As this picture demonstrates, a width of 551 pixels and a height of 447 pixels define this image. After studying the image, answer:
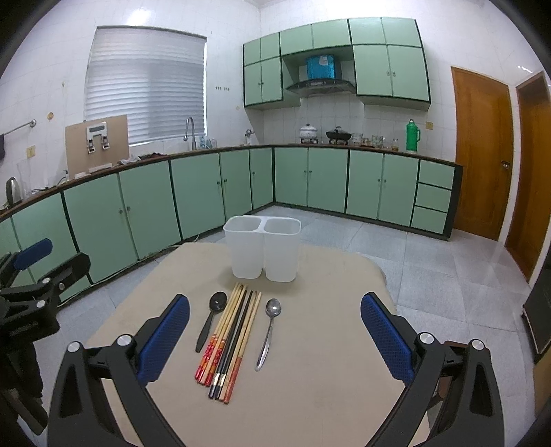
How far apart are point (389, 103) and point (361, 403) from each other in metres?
2.51

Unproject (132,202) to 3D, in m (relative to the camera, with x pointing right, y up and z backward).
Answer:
(-0.989, 0.222, -1.210)

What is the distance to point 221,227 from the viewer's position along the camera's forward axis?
79.29 inches

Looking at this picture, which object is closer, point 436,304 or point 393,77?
point 436,304

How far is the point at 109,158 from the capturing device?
112.3 cm

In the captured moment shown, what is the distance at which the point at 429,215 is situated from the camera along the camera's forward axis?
5.325 ft

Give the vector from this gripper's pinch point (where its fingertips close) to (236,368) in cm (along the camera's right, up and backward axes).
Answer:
(-5.6, -14.9, -11.7)

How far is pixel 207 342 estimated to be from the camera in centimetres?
28.8

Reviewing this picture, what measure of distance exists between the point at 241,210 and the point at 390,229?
1520mm

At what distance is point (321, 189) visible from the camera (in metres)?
2.24

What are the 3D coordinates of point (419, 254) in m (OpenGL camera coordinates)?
(1.157, -0.169, -1.418)

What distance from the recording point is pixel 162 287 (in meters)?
0.41

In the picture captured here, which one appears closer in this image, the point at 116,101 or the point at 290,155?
the point at 116,101

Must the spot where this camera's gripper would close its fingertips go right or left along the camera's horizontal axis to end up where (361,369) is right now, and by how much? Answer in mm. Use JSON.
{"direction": "right", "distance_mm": 119}

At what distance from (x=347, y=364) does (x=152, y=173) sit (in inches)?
61.41

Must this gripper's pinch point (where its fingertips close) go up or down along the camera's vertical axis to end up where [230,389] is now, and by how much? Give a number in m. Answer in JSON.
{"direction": "down", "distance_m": 0.163}

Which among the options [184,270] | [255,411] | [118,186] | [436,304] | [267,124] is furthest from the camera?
[267,124]

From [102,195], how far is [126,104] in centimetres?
100.7

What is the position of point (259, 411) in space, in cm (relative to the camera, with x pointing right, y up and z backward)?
(-1.9, -21.3, -18.7)

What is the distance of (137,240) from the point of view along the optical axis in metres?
1.31

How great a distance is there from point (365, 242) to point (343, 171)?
2.625 feet

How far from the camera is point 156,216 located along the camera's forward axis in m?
1.41

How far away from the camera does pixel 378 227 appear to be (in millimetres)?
1926

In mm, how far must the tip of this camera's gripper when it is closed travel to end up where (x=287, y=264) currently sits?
284

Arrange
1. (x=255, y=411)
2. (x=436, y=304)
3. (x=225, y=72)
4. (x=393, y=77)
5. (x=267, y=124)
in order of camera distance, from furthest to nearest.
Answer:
(x=267, y=124) → (x=225, y=72) → (x=393, y=77) → (x=436, y=304) → (x=255, y=411)

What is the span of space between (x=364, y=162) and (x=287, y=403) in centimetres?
206.3

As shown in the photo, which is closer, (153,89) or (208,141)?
(153,89)
